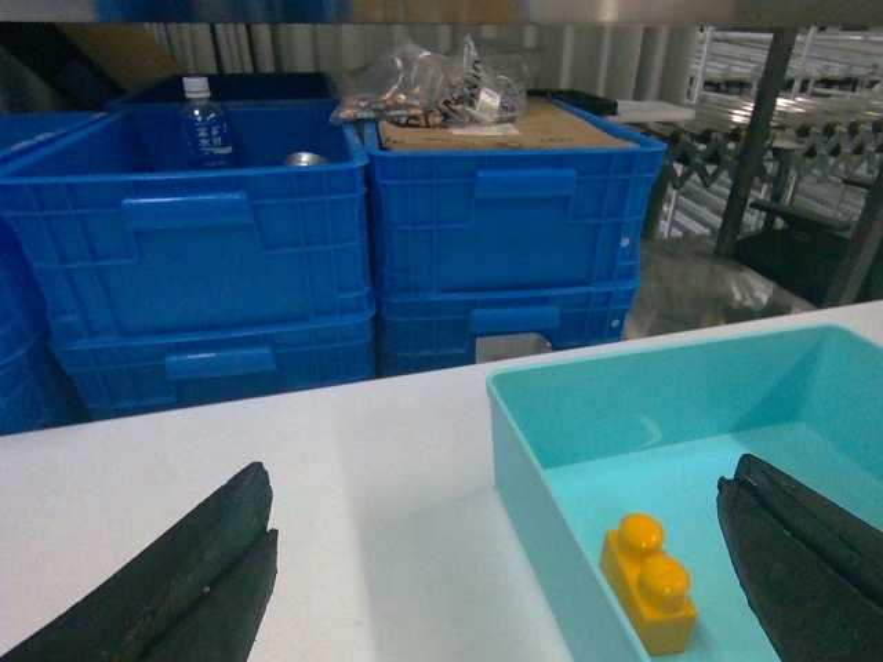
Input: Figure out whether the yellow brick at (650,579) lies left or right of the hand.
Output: For the yellow brick at (650,579), it's right.
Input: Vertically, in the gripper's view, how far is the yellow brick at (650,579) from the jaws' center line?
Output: Around 19 cm down, I think.
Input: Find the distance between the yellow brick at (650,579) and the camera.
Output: 30 cm from the camera.
